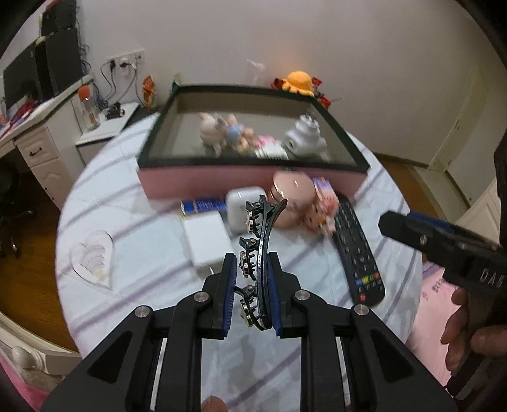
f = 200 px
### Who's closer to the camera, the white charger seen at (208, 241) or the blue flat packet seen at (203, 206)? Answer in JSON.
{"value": "white charger"}

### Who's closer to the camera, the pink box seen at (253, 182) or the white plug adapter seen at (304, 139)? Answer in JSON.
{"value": "pink box"}

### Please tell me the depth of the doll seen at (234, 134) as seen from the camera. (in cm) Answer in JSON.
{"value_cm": 25.1}

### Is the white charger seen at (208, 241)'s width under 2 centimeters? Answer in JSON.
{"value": false}

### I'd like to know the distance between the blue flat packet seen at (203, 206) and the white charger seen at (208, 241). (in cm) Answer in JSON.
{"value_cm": 4.6}

